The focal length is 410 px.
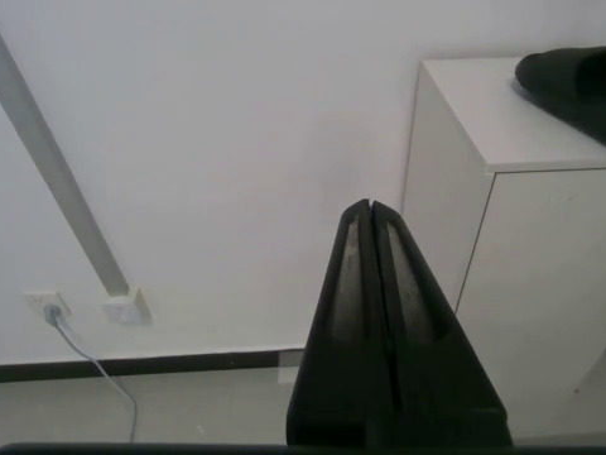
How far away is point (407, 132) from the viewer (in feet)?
2.05

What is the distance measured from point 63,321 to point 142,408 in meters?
0.26

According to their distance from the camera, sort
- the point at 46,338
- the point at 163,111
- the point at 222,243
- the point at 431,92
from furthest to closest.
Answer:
the point at 46,338 > the point at 222,243 > the point at 163,111 > the point at 431,92

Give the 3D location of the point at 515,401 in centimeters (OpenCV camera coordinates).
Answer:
(33.7, 27.6, 63.3)

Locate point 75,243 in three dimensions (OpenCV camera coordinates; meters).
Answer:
(-0.394, 0.028, 0.755)

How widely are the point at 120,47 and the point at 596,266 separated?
626 millimetres

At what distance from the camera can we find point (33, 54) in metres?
0.56

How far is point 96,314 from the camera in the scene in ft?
2.88

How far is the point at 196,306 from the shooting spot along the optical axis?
871 millimetres

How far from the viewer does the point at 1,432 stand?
940mm

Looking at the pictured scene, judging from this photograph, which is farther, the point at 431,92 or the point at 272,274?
the point at 272,274

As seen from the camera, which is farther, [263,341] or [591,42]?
[263,341]

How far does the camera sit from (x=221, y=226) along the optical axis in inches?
29.05

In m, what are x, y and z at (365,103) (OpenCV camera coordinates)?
(0.090, -0.179, 0.598)

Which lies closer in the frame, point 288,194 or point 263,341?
point 288,194

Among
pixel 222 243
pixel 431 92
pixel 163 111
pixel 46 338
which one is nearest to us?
pixel 431 92

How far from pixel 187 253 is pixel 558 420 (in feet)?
2.50

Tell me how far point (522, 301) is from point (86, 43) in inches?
24.39

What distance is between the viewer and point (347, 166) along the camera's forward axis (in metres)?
0.66

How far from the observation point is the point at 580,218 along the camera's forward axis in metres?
0.38

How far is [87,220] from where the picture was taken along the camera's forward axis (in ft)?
2.35

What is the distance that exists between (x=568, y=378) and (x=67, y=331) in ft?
3.11

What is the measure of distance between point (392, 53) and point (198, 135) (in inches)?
11.75
